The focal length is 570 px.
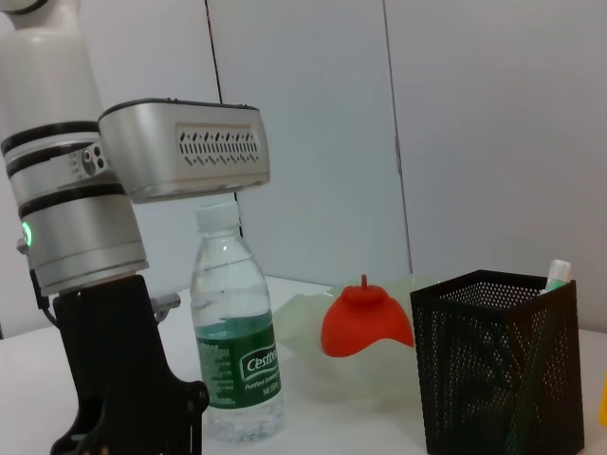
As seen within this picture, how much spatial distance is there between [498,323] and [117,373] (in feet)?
0.660

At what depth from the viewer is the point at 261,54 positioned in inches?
34.64

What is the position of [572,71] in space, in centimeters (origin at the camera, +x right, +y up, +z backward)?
(23.8, 14.3, -52.6)

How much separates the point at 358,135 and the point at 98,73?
419mm

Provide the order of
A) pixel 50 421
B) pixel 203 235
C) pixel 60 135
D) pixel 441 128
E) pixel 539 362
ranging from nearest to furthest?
pixel 60 135
pixel 539 362
pixel 203 235
pixel 50 421
pixel 441 128

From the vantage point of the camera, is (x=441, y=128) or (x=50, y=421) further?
(x=441, y=128)

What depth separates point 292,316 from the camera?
56.9 cm

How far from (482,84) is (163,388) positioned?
453 mm

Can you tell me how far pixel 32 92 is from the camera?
28.8 centimetres

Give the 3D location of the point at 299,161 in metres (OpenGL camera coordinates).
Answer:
(-0.016, 0.102, -0.865)

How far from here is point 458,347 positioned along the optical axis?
0.338m

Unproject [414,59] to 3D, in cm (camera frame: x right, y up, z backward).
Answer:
(11.9, 19.3, -65.6)

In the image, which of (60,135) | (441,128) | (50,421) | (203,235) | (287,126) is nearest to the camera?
(60,135)

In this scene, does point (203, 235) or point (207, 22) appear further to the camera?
point (207, 22)

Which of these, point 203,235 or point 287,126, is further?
point 287,126

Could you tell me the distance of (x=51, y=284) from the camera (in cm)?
28.7

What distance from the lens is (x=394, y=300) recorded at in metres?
0.550

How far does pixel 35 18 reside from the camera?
0.966 ft

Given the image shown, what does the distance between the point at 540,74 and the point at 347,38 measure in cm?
26.7

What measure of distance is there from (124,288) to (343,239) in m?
0.548

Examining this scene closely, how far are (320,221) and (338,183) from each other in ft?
0.251

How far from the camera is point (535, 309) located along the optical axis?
0.323 m

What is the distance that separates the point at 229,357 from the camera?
412 millimetres
